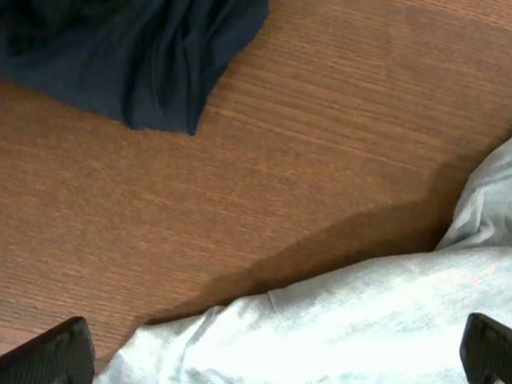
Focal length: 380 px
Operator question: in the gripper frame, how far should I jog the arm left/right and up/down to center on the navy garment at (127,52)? Left 7.8 cm and up 5.5 cm.
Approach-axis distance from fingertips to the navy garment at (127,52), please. 13.8 cm.
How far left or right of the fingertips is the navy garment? Left 7.8 cm.
